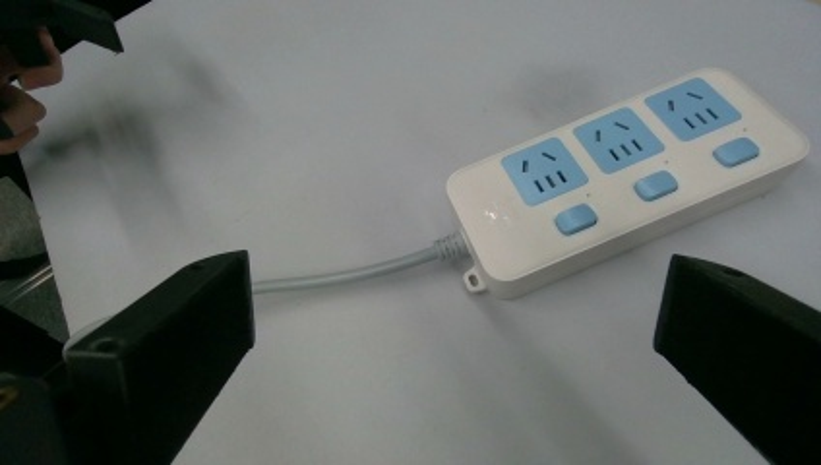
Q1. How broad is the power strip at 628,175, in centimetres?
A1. Roughly 7.5 cm

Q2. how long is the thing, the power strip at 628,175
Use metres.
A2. Roughly 0.165 m

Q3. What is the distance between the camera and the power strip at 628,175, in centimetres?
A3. Roughly 20.7 cm

